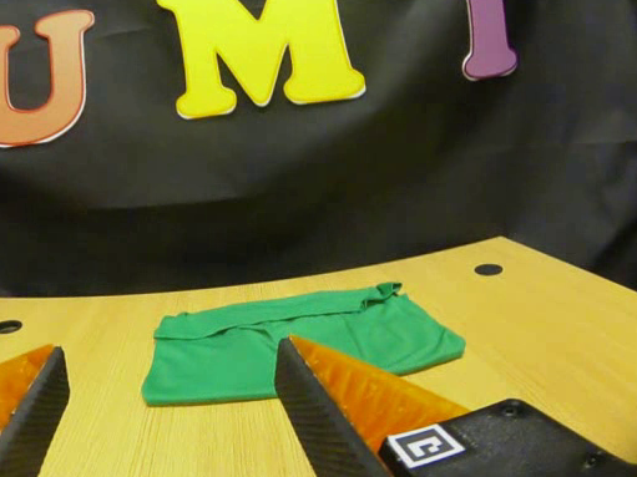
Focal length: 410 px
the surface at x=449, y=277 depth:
68.1 cm
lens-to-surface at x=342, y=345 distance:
49.6 cm
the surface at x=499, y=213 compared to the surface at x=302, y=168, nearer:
The surface at x=302, y=168
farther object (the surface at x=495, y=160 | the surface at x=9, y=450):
The surface at x=495, y=160
